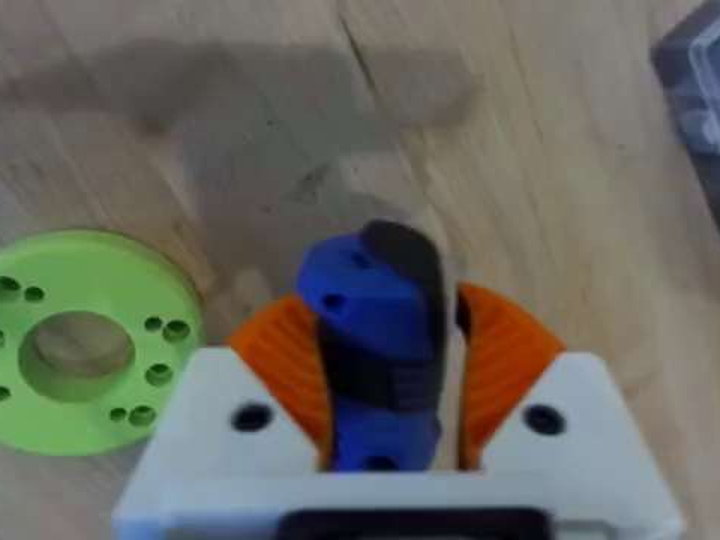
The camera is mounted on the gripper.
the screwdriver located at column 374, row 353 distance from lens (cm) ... 16.9
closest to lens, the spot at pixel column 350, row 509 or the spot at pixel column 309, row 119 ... spot at pixel column 350, row 509
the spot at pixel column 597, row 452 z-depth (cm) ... 11.3
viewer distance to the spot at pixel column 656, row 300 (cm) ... 31.3
